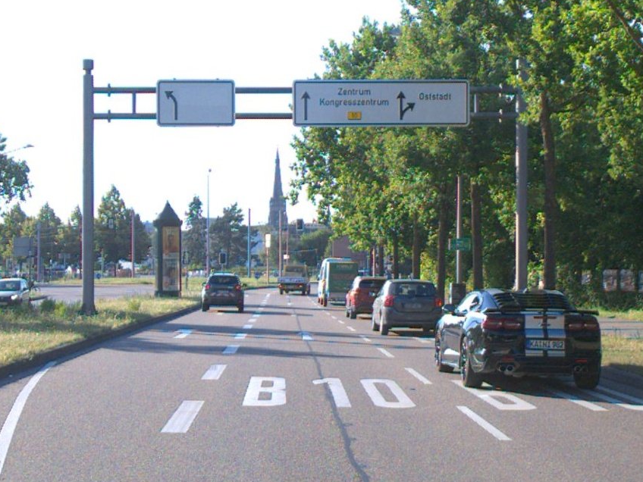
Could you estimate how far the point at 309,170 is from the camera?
5868 centimetres

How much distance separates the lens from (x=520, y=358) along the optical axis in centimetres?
1585

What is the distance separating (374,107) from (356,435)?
23982mm

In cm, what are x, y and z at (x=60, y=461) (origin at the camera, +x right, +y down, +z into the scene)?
(-209, 168, 974)

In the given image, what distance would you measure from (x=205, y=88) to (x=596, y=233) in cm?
2043

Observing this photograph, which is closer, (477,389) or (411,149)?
(477,389)

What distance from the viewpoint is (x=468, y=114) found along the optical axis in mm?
34906

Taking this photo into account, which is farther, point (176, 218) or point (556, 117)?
point (176, 218)

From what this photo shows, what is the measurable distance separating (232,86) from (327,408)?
21.9 metres

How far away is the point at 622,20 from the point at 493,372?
7.32 metres

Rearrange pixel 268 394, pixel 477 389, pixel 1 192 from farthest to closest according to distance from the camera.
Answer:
pixel 1 192, pixel 477 389, pixel 268 394

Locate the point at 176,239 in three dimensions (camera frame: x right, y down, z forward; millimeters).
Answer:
(-8203, -68, 69161)

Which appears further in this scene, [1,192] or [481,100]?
[1,192]

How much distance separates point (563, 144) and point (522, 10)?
837cm

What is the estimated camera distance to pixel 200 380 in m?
17.1

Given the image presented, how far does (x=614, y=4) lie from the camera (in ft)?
68.3

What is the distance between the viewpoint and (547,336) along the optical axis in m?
15.8

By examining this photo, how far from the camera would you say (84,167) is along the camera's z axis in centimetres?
3456

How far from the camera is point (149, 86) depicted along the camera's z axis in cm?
3460

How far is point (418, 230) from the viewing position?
60.0 m

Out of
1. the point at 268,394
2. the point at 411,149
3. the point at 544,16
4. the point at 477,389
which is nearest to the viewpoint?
the point at 268,394

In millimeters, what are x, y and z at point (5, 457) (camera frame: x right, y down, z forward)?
(-2571, 1679, 9901)

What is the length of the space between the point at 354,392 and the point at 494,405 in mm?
2093
